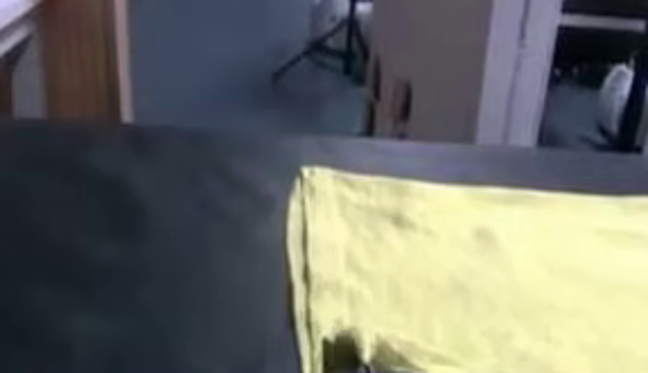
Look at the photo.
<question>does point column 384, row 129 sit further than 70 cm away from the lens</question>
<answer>Yep</answer>
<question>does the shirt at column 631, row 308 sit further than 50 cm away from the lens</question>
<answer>Nope</answer>
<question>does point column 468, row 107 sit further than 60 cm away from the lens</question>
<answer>Yep</answer>
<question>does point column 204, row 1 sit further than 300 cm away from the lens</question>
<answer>Yep</answer>
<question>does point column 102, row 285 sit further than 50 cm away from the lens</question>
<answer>Nope</answer>
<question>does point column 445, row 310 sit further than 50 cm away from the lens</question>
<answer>Nope</answer>
